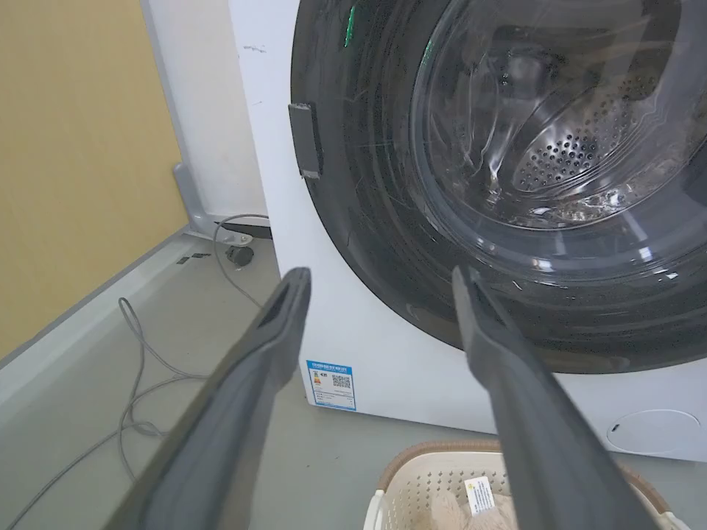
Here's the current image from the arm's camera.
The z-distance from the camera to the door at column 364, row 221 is 34.0 centimetres.
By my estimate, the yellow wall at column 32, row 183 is 68.5 centimetres from the camera.
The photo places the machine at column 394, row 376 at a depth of 50.0 centimetres.
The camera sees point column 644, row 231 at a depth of 32.8 centimetres.
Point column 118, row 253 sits 87.5 centimetres from the camera.
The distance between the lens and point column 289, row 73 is 30.5 centimetres.
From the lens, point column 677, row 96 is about 27.4 centimetres away.
